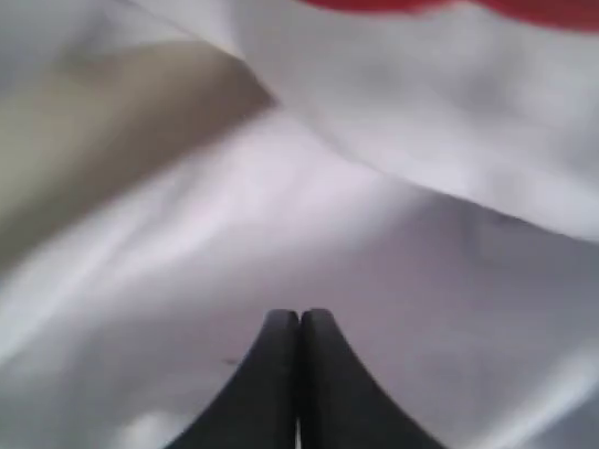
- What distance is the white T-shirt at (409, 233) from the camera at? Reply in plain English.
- Approximately 17 cm.
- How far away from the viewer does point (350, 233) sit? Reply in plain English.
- About 17 cm.
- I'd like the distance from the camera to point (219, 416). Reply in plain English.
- Estimated at 8 cm.
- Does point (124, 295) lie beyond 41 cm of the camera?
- nope
